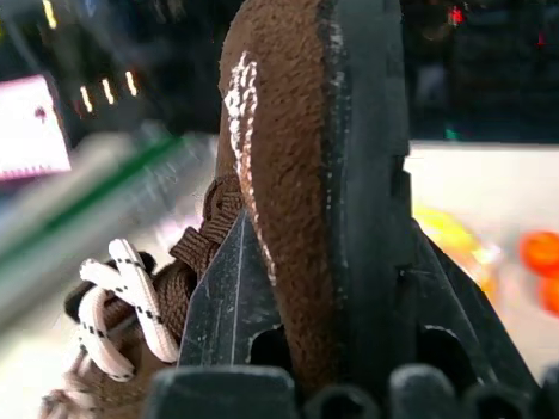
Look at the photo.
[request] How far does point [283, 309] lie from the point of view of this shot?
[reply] 74 mm
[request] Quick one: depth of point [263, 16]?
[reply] 73 mm
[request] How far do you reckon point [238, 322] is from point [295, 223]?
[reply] 18 mm
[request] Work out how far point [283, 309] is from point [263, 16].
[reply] 46 mm
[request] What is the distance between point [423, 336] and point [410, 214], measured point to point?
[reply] 20 mm
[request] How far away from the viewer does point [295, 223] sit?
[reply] 74 mm
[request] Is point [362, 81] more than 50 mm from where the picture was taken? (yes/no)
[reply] yes
